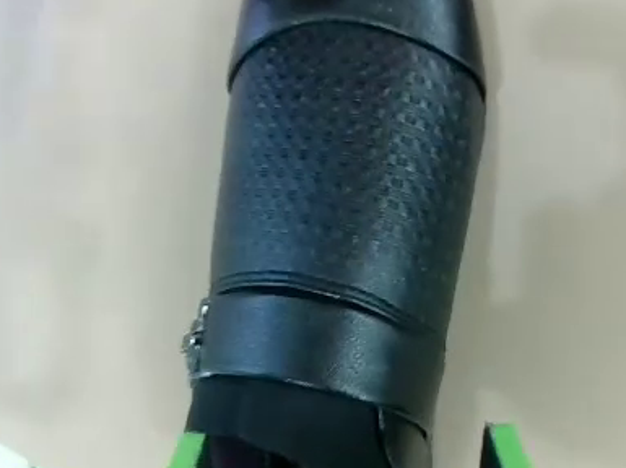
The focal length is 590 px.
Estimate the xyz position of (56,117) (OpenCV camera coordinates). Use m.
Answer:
(-0.122, -0.057, 0.261)

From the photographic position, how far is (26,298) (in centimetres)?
30.3

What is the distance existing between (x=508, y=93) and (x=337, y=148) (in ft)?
0.232

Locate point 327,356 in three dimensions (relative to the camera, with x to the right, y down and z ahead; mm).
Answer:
(3, 29, 138)

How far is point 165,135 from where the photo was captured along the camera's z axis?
9.44 inches

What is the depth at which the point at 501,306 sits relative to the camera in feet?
0.670

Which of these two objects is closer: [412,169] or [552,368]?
[412,169]

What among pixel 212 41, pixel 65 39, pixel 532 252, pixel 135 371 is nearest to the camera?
pixel 532 252

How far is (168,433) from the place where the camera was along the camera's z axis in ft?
0.943

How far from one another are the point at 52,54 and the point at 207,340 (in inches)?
6.86

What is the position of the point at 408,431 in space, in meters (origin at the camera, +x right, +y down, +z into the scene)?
(0.025, 0.051, 0.146)

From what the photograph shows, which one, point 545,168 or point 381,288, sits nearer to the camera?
point 381,288

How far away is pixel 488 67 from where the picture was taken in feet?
0.605

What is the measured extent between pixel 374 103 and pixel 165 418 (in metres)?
0.206

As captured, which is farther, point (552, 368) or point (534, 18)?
point (552, 368)

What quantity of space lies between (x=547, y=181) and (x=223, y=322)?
0.377 ft

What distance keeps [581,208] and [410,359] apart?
8.6cm

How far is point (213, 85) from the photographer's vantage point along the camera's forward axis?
0.224 metres

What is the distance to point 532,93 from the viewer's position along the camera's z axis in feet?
0.594

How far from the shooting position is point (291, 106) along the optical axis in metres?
0.158

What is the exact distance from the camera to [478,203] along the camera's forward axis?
0.650 feet

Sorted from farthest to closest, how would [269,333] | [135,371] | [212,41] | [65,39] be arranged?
[135,371] → [65,39] → [212,41] → [269,333]

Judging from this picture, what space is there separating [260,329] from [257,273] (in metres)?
0.015
